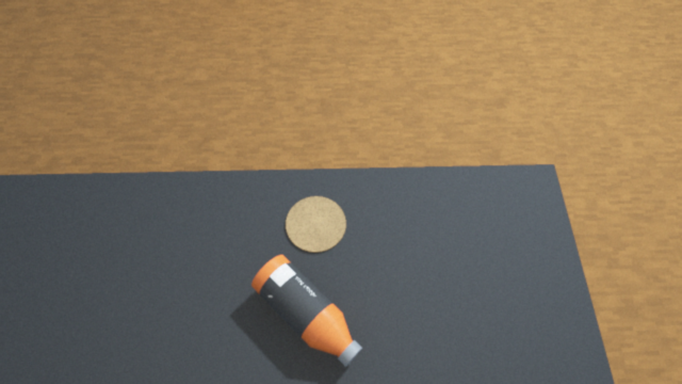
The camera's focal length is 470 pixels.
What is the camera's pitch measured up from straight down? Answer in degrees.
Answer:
27°
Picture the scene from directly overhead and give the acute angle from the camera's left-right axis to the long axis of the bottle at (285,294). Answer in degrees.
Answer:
44°
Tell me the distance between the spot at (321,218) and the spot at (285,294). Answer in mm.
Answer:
143 mm
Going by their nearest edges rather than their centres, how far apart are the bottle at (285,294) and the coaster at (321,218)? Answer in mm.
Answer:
34 mm
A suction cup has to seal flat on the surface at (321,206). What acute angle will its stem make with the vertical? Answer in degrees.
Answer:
0°
